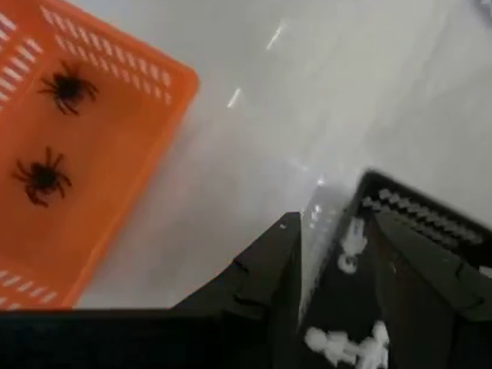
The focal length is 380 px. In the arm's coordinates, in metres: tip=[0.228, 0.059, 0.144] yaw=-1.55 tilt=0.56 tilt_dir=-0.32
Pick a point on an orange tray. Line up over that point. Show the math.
Orange tray: at (11, 250)
Going straight down, the gripper lands at: (272, 230)
Error right in the picture ≈ -0.150 m
Error up in the picture ≈ -0.012 m
Picture right, in the arm's axes = (cos(yaw), sin(yaw)) = (cos(-1.55), sin(-1.55)) = (0.021, -1.000)
Picture up, in the arm's axes = (-sin(yaw), cos(yaw)) = (1.000, 0.021)
Move = error right × picture right + error up × picture up = -0.150 × (0.021, -1.000) + (-0.012) × (1.000, 0.021) = (-0.015, 0.150) m
New position = tip + move = (0.228, 0.059) + (-0.015, 0.150) = (0.213, 0.209) m
Length of the move = √((-0.015)² + 0.150²) = 0.151 m
Lined up before the move (within 0.02 m)? 0.151 ≥ 0.02, so no
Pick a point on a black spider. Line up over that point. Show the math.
Black spider: at (43, 177)
Going straight down, the gripper lands at: (272, 230)
Error right in the picture ≈ -0.137 m
Error up in the picture ≈ 0.030 m
Picture right, in the arm's axes = (cos(yaw), sin(yaw)) = (cos(-1.55), sin(-1.55)) = (0.021, -1.000)
Picture up, in the arm's axes = (-sin(yaw), cos(yaw)) = (1.000, 0.021)
Move = error right × picture right + error up × picture up = -0.137 × (0.021, -1.000) + 0.030 × (1.000, 0.021) = (0.027, 0.138) m
New position = tip + move = (0.228, 0.059) + (0.027, 0.138) = (0.255, 0.197) m
Length of the move = √(0.027² + 0.138²) = 0.141 m
Lined up before the move (within 0.02 m)? 0.141 ≥ 0.02, so no
